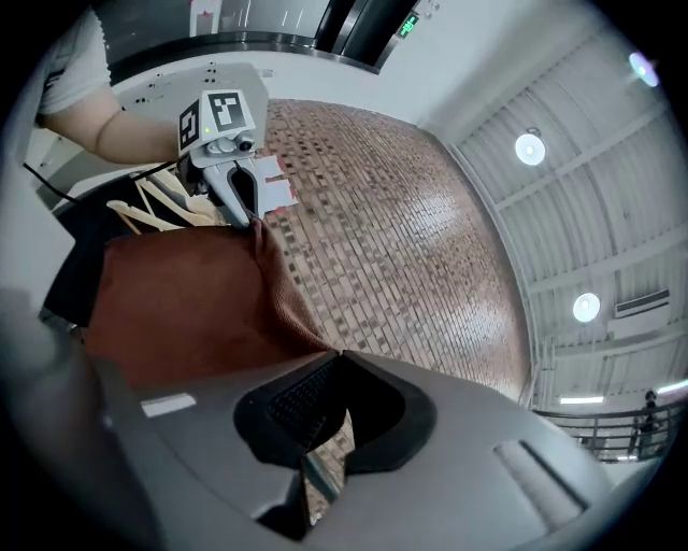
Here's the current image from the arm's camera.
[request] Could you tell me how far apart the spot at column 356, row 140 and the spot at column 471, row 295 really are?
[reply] 1.95 m.
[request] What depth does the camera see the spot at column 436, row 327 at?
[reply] 1.10 m.
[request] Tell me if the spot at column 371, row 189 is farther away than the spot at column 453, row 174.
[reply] No.
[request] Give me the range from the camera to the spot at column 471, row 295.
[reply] 1.40 m.
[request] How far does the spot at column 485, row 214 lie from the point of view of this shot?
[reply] 2.28 m.
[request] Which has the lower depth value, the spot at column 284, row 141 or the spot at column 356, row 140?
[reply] The spot at column 284, row 141.
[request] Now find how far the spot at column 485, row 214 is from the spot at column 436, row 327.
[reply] 2.67 m.
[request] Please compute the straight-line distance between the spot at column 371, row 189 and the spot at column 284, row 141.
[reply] 0.80 m.
